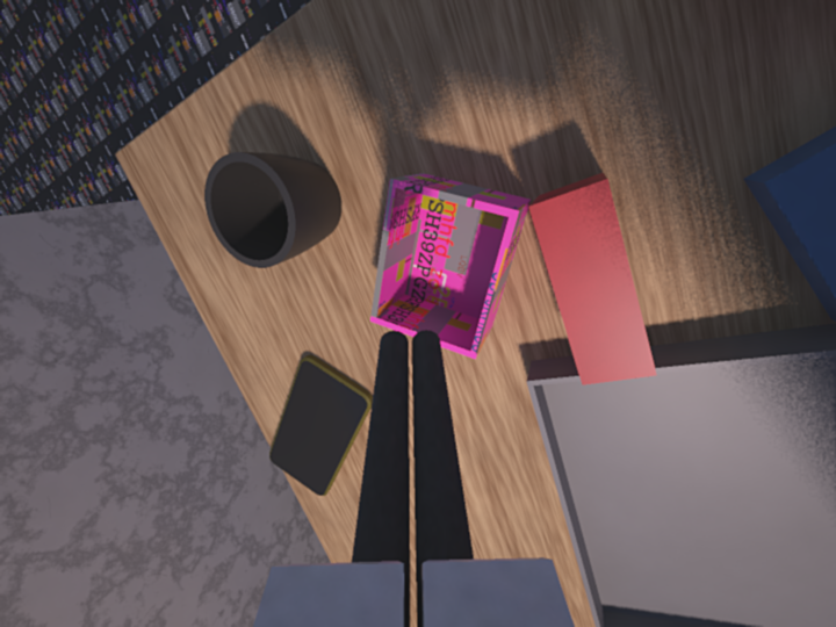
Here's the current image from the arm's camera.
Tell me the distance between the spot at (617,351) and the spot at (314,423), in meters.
0.26
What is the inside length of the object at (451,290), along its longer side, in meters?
0.07
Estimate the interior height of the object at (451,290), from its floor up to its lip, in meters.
0.04
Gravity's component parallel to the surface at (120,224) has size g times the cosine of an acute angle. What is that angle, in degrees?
0
